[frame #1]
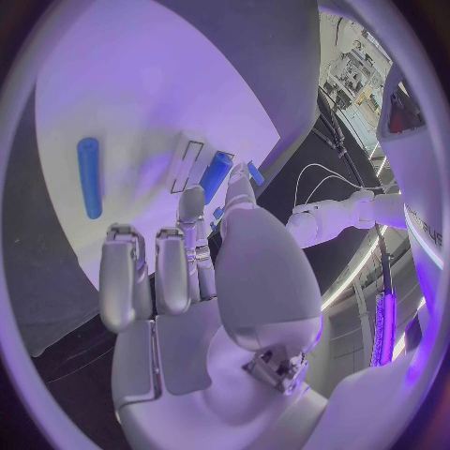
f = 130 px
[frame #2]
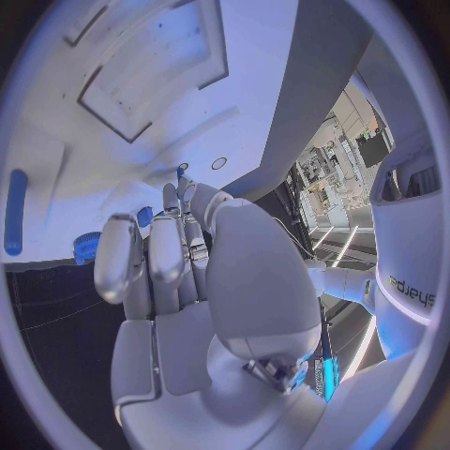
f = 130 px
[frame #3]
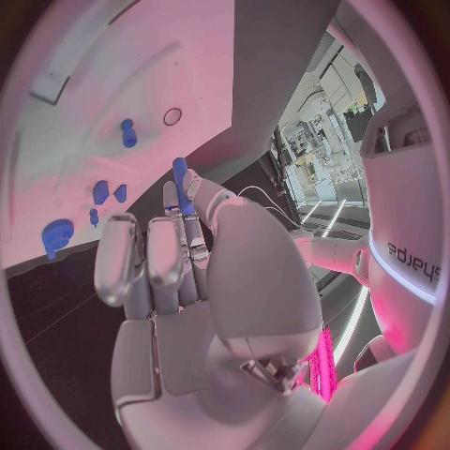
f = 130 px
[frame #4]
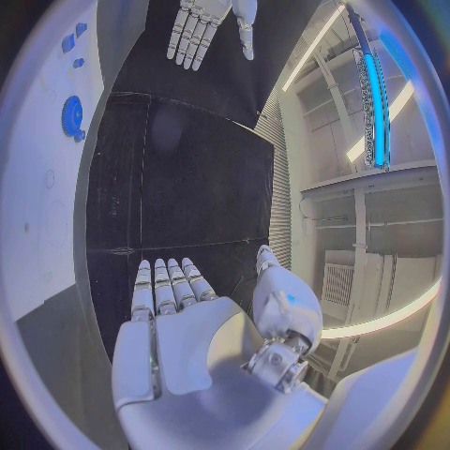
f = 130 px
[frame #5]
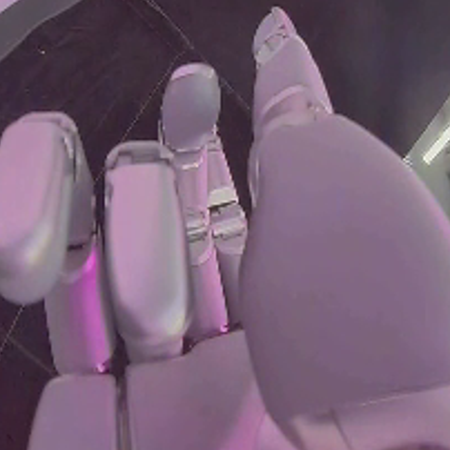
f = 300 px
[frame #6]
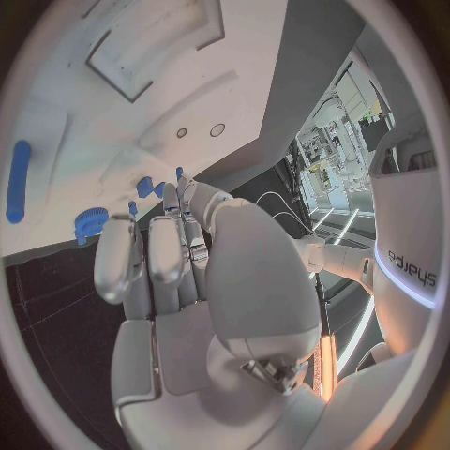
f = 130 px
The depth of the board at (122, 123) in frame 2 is 0.05 m.
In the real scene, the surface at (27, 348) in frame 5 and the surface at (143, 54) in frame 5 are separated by 0.57 m, point to point.
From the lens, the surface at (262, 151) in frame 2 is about 0.20 m away.
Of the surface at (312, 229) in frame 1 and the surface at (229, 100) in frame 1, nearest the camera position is the surface at (229, 100) in frame 1.
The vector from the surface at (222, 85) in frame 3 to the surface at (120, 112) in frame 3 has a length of 0.12 m.
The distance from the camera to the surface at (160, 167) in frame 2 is 0.12 m.
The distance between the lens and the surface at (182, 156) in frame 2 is 0.12 m.
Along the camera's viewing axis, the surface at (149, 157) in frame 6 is 0.13 m out.
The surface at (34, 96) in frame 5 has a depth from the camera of 0.53 m.
